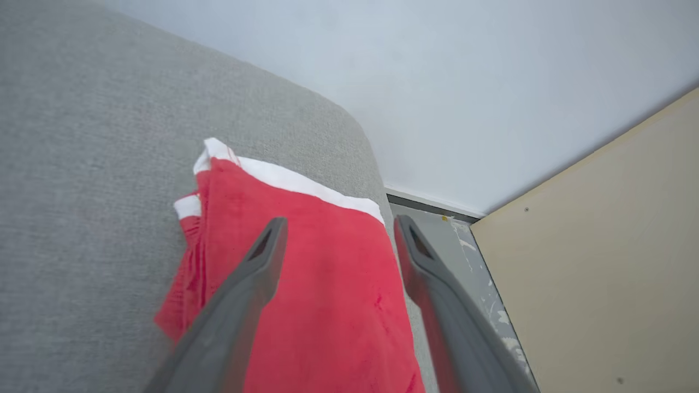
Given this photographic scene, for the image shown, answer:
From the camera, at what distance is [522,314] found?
0.820 meters

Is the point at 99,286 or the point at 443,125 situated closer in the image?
the point at 99,286

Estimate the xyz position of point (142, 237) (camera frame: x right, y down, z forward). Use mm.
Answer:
(-116, 12, 146)

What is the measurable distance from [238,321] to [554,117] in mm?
868

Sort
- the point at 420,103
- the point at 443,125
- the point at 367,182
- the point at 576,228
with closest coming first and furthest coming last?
1. the point at 367,182
2. the point at 420,103
3. the point at 443,125
4. the point at 576,228

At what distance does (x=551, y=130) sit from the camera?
706 millimetres

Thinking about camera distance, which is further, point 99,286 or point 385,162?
point 385,162

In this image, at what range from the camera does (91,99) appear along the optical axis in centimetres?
17.0

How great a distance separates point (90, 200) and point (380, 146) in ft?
1.889

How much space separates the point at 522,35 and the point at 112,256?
2.219ft

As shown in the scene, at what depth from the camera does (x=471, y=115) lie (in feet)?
2.032

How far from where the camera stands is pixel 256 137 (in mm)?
240

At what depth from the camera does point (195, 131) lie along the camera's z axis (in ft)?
0.669

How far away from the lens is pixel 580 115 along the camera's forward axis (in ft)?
2.231

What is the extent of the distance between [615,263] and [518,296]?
0.910ft

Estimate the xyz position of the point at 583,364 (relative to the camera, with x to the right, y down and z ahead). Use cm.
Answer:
(59.3, 37.5, 63.7)

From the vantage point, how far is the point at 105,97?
6.94 inches

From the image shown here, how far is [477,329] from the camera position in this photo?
0.064m

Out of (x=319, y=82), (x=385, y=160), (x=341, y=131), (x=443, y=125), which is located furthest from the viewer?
(x=385, y=160)

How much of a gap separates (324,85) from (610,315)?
0.884 m

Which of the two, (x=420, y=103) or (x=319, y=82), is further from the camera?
(x=420, y=103)

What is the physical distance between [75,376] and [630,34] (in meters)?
0.932

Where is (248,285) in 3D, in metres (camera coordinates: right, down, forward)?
(-0.030, 0.020, 0.078)
